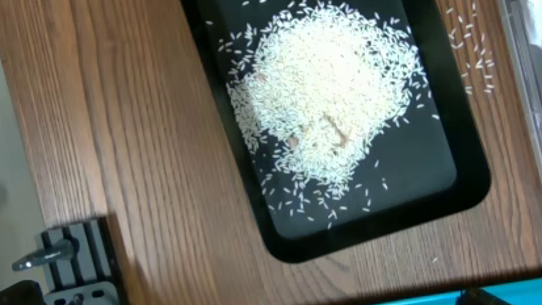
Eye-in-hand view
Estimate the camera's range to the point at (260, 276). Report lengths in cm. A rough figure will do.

38

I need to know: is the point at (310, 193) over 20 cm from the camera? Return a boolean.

True

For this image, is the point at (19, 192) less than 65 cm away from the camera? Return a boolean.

False

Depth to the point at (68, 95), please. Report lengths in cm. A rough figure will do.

38

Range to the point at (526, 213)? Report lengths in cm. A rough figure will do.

38

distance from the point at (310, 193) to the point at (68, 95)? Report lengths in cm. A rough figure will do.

24

